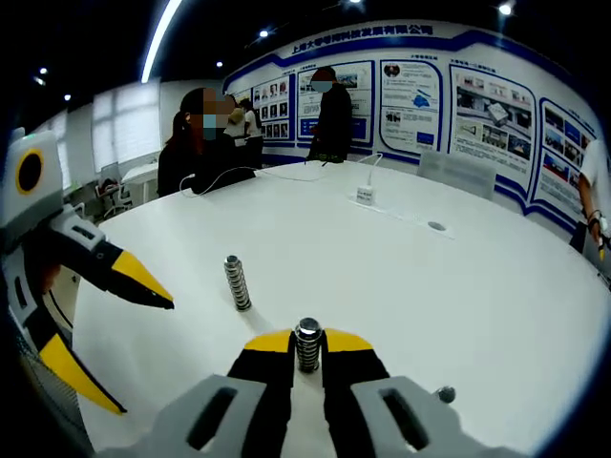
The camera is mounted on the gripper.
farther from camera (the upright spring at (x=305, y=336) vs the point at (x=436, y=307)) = point at (x=436, y=307)
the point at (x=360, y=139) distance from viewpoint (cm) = 211.5
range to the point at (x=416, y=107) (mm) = 1500
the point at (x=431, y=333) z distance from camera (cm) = 14.9
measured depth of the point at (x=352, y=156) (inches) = 90.0
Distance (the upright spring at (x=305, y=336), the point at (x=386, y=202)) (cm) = 43.2
